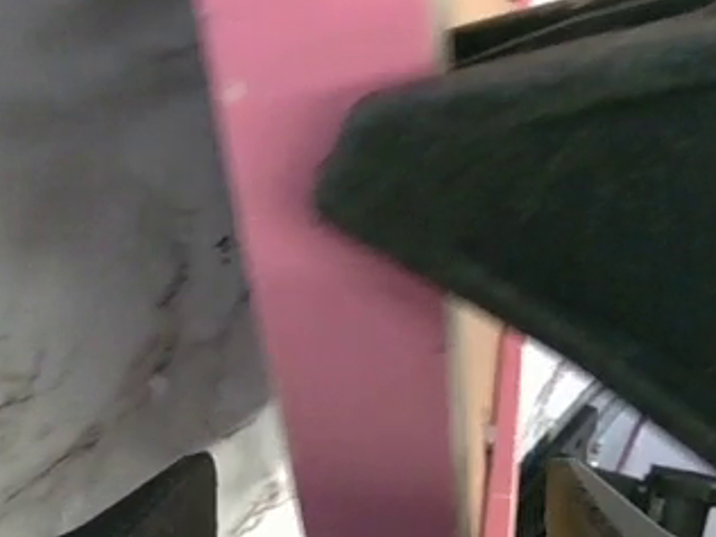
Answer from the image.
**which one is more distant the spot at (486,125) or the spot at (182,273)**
spot at (182,273)

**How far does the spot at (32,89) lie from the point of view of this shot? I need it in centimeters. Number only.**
20.8

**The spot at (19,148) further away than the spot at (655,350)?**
Yep.

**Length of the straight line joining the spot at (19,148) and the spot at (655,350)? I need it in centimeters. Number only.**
17.2

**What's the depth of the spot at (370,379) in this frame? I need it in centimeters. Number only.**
9.2

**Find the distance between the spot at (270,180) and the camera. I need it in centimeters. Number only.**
8.3

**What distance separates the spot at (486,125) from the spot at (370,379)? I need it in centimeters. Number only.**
3.4

